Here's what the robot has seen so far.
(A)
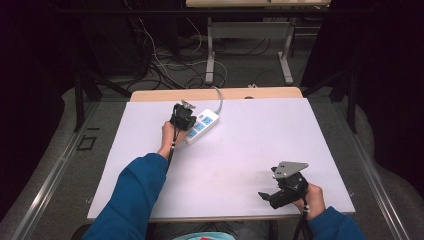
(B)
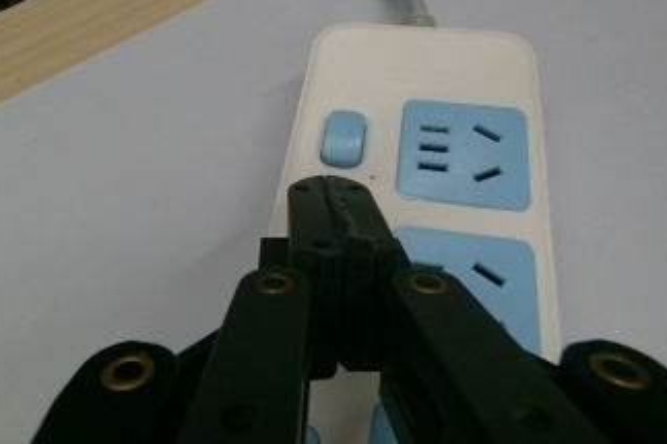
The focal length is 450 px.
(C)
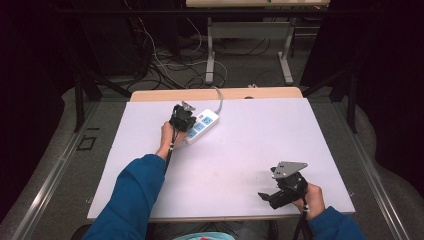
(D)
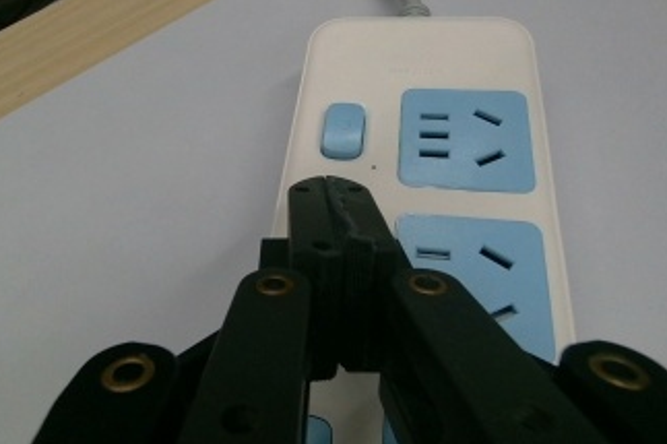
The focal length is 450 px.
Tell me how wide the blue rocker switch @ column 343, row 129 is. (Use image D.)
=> 1.2 centimetres.
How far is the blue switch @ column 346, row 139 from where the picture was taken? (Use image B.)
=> 12.8 centimetres.
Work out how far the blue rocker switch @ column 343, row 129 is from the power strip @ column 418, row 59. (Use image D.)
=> 3.7 centimetres.
